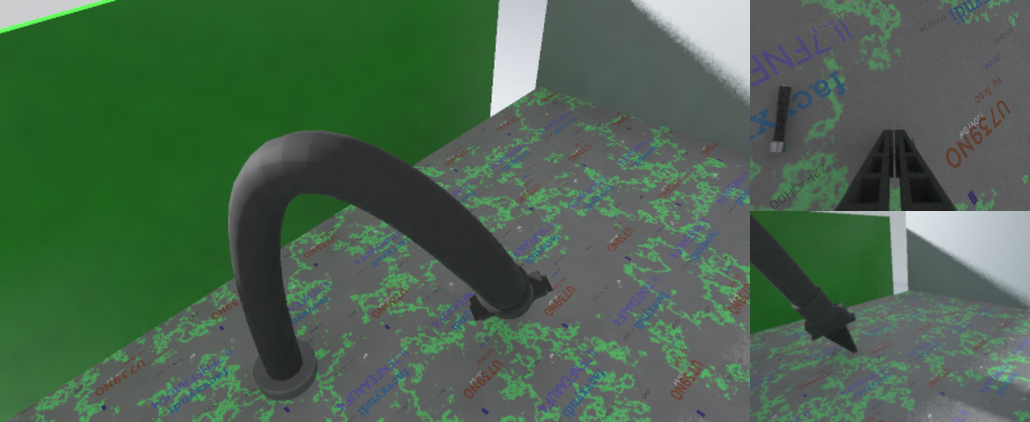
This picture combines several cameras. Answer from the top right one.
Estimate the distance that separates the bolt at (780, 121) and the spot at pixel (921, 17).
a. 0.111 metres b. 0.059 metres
a. 0.111 metres
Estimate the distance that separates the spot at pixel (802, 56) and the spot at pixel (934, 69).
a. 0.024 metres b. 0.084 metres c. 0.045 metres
b. 0.084 metres
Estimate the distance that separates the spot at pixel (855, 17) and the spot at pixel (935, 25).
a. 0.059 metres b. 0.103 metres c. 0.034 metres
a. 0.059 metres
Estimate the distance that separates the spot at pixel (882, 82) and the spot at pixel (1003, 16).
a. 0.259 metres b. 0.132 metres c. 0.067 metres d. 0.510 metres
b. 0.132 metres
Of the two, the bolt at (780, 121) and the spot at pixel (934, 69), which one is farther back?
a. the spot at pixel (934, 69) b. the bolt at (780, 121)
a. the spot at pixel (934, 69)
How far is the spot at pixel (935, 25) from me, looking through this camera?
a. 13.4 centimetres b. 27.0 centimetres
a. 13.4 centimetres
